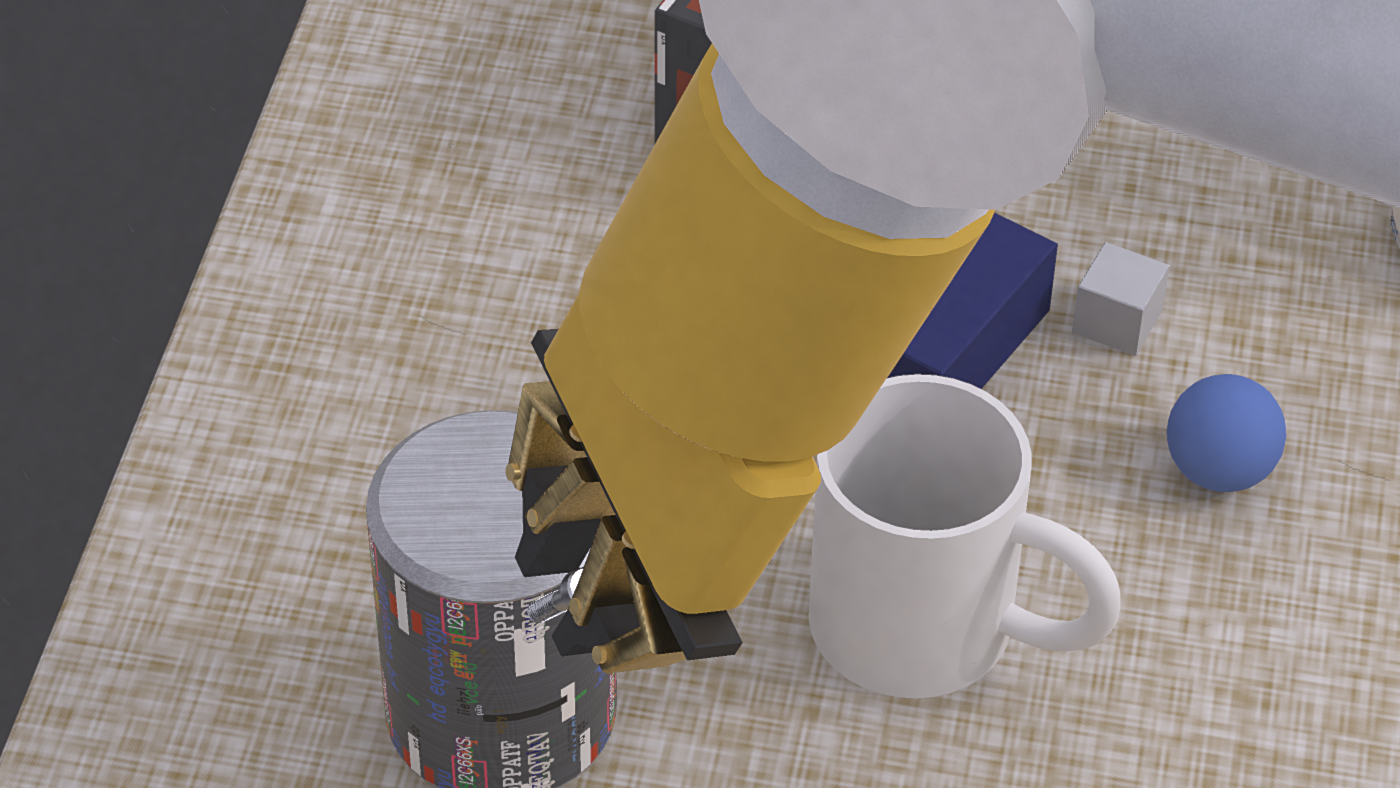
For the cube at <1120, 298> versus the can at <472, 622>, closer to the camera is the can.
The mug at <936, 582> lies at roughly 43.6 inches from the camera.
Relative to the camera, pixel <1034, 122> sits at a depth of 28.6 inches.
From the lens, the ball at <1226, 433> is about 46.6 inches away.
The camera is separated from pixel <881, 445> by 45.4 inches.
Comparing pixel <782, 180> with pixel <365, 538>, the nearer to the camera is pixel <782, 180>.
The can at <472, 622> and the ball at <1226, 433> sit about 11.0 inches from each other.
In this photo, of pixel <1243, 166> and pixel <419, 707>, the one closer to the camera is pixel <419, 707>.
